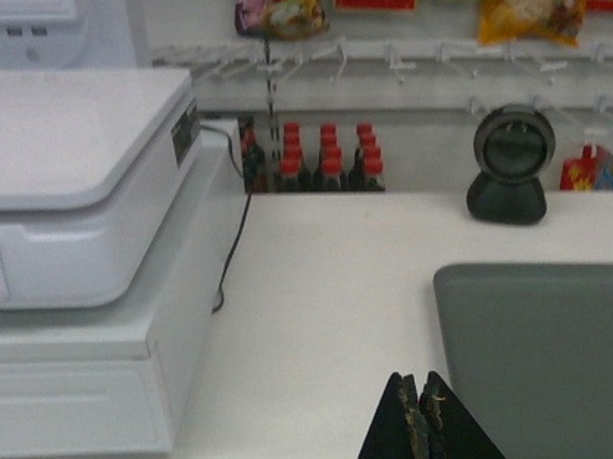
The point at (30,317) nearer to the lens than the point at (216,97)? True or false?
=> true
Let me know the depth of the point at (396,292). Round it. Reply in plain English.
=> That's 57 centimeters.
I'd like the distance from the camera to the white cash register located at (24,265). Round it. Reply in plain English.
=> Its depth is about 34 centimeters.
